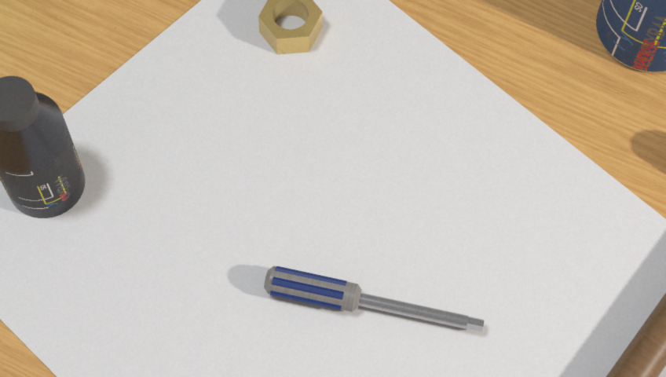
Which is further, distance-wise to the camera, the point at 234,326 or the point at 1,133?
the point at 234,326

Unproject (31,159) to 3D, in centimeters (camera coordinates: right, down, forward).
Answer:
(-17.8, -1.7, 73.0)

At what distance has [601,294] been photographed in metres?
0.783

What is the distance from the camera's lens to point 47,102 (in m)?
0.737

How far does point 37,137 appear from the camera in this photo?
0.724 m

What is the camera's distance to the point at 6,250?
0.790m

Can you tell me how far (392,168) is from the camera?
0.820 meters

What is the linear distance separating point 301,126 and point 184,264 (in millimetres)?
124

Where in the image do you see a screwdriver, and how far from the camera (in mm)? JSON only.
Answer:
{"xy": [353, 297], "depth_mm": 760}

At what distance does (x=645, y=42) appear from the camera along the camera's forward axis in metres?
0.821

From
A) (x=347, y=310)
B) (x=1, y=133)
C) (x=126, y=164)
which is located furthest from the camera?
(x=126, y=164)

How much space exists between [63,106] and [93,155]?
0.045m

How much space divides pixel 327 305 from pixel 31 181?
19.6cm

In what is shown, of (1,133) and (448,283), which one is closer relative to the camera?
(1,133)

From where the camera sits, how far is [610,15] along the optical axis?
2.732 ft

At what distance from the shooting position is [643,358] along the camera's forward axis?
2.424 feet

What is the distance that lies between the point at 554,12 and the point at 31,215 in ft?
1.277

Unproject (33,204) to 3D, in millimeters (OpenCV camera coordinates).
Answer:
(-190, 10, 780)
